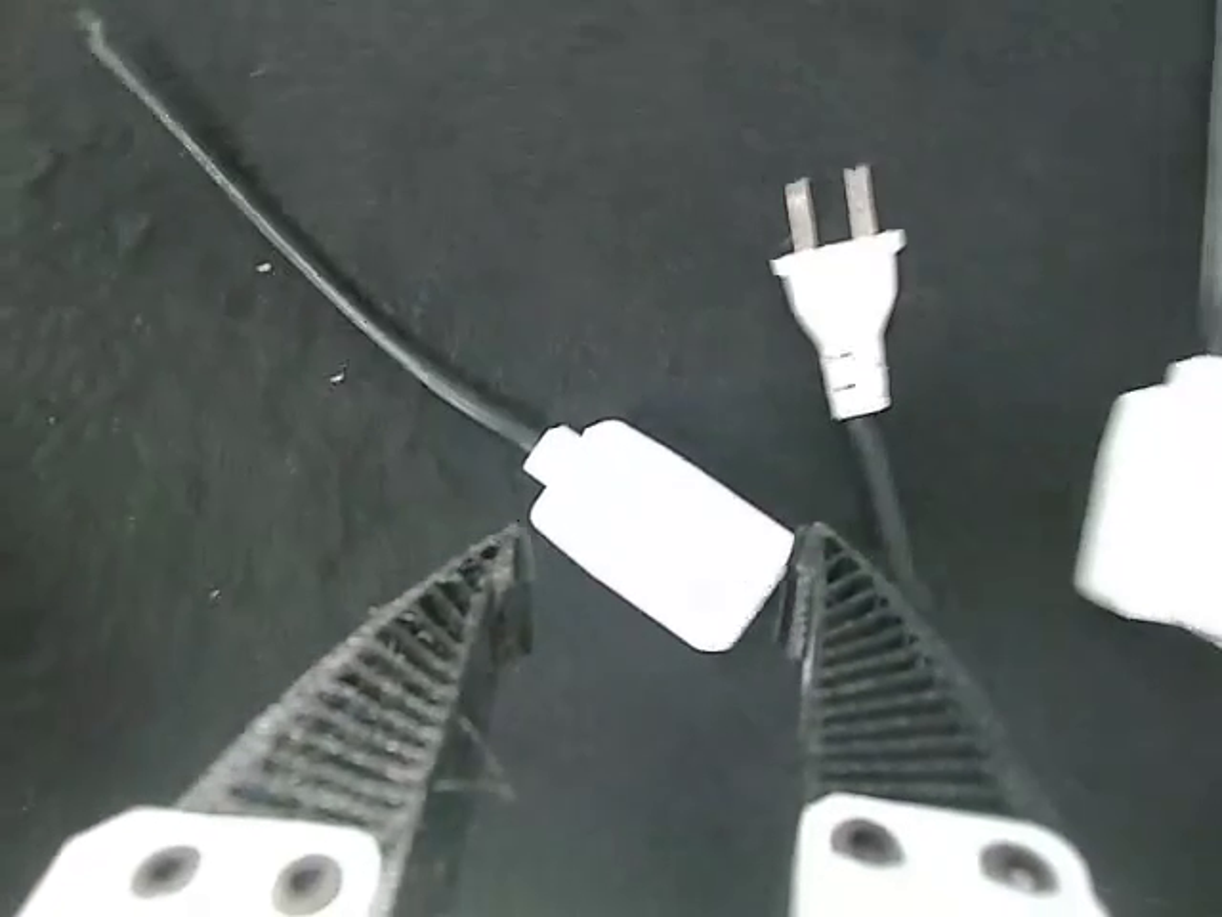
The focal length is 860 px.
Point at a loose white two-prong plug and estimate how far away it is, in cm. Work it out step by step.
Location: (841, 308)
Edge pixels: (795, 313), (896, 272)
Apparent span = sqrt((896 - 795)^2 + (313 - 272)^2) = 109 px
True span: about 2.4 cm
Distance = focal length * true span / apparent span = 860 * 2.4 / 109 = 18.9 cm
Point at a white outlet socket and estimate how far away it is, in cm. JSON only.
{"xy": [659, 533], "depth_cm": 18.3}
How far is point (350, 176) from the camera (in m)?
0.196
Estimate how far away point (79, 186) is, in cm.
19.8
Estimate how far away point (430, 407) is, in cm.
19.9
